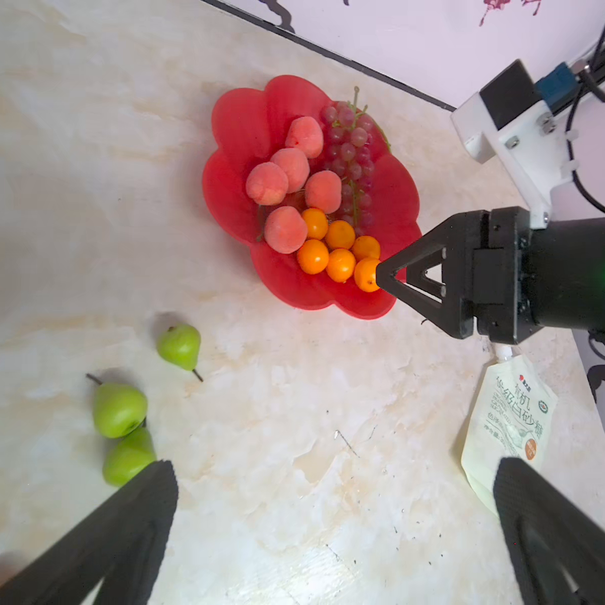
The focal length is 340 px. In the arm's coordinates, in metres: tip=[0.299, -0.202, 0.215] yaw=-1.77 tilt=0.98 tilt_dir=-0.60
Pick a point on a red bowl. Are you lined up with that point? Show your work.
Red bowl: at (252, 118)
Going straight down, the gripper lands at: (195, 459)
Offset right in the image ≈ 0.005 m
Offset up in the image ≈ 0.289 m
Image right, in the arm's axes = (cos(yaw), sin(yaw)) = (cos(-1.77), sin(-1.77)) = (-0.198, -0.980)
Image up, in the arm's axes = (-sin(yaw), cos(yaw)) = (0.980, -0.198)
Move = offset right × image right + offset up × image up = 0.005 × (-0.198, -0.980) + 0.289 × (0.980, -0.198) = (0.282, -0.062) m
Goal = tip + move = (0.299, -0.202) + (0.282, -0.062) = (0.581, -0.264) m
Distance to move = √(0.282² + (-0.062)²) = 0.289 m
Lined up (within 0.02 m)? 0.289 ≥ 0.02, so no
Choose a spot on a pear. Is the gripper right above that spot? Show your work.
Pear: at (178, 347)
Going straight down, the gripper lands at: (195, 459)
Offset right in the image ≈ -0.028 m
Offset up in the image ≈ 0.071 m
Image right, in the arm's axes = (cos(yaw), sin(yaw)) = (cos(-1.77), sin(-1.77)) = (-0.198, -0.980)
Image up, in the arm's axes = (-sin(yaw), cos(yaw)) = (0.980, -0.198)
Move = offset right × image right + offset up × image up = -0.028 × (-0.198, -0.980) + 0.071 × (0.980, -0.198) = (0.075, 0.013) m
Goal = tip + move = (0.299, -0.202) + (0.075, 0.013) = (0.374, -0.189) m
Distance to move = √(0.075² + 0.013²) = 0.076 m
Lined up (within 0.02 m)? 0.076 ≥ 0.02, so no
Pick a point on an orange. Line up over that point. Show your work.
Orange: at (312, 255)
Going straight down, the gripper lands at: (195, 459)
Offset right in the image ≈ 0.081 m
Offset up in the image ≈ 0.169 m
Image right, in the arm's axes = (cos(yaw), sin(yaw)) = (cos(-1.77), sin(-1.77)) = (-0.198, -0.980)
Image up, in the arm's axes = (-sin(yaw), cos(yaw)) = (0.980, -0.198)
Move = offset right × image right + offset up × image up = 0.081 × (-0.198, -0.980) + 0.169 × (0.980, -0.198) = (0.150, -0.113) m
Goal = tip + move = (0.299, -0.202) + (0.150, -0.113) = (0.449, -0.315) m
Distance to move = √(0.150² + (-0.113)²) = 0.188 m
Lined up before moving (within 0.02 m)? 0.188 ≥ 0.02, so no
